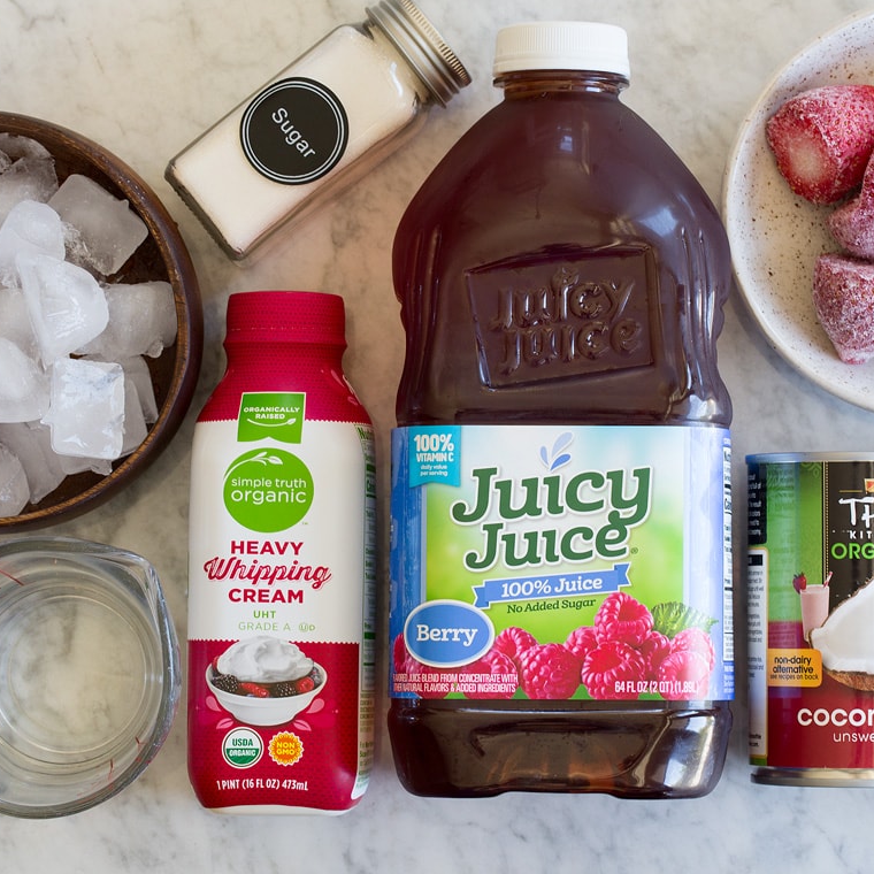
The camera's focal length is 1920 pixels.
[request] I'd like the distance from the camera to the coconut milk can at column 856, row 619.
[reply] About 0.640 m.
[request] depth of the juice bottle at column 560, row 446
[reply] It's about 0.634 m away.
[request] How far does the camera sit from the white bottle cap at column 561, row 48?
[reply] 0.643 m from the camera.
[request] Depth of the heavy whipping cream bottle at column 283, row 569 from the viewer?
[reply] Maybe 0.649 m.
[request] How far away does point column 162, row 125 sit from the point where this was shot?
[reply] It's about 0.708 m away.
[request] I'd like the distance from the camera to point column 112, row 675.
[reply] Maybe 0.702 m.
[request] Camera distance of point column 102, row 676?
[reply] Looks like 0.702 m.
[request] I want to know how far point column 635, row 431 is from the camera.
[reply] Roughly 0.632 m from the viewpoint.
